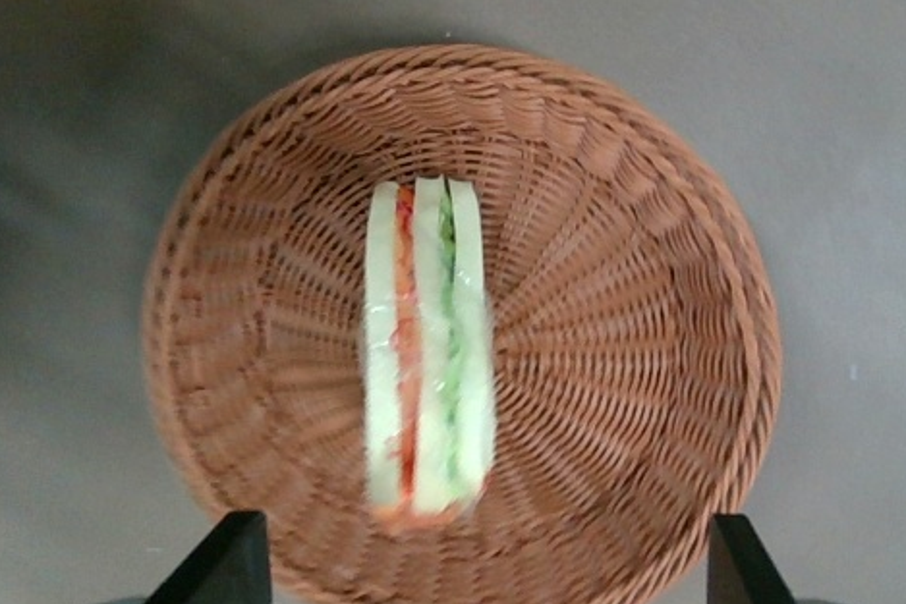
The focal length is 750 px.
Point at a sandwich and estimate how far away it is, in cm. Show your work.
Position in the image: (425, 350)
Endpoints: (364, 354), (492, 353)
Size in the image = √((492 - 364)² + (354 - 353)²) = 128 px
Physical size ≈ 5.1 cm
Depth = focal length · physical size / size in the image = 750 · 5.1 / 128 = 29.9 cm
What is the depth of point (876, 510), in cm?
40.9
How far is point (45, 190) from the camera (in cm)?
38.5
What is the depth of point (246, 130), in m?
0.320
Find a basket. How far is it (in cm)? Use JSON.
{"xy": [644, 315], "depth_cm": 37.2}
